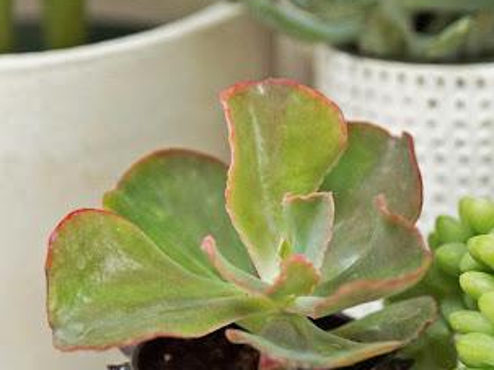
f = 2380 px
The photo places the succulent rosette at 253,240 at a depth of 27.9 inches.
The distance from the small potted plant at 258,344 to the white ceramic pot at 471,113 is 6.7 inches.
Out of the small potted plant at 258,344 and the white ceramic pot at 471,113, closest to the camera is the small potted plant.
